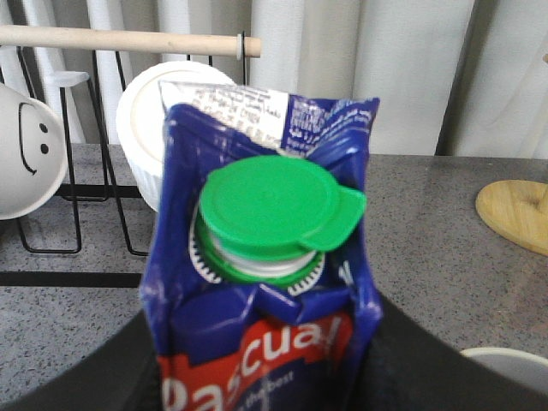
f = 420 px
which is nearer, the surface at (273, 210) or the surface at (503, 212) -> Closer: the surface at (273, 210)
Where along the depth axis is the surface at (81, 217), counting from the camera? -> 40.7 cm.
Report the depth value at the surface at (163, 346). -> Close to 7.2 cm.
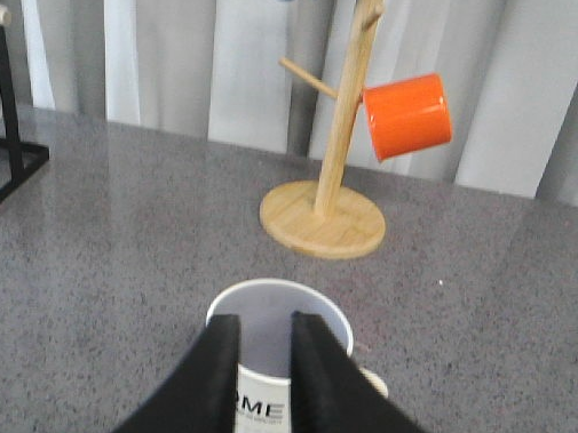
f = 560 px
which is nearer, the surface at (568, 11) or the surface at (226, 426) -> Closer: the surface at (226, 426)
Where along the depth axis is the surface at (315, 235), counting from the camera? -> 54.9 cm.
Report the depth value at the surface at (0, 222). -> Close to 51.7 cm.
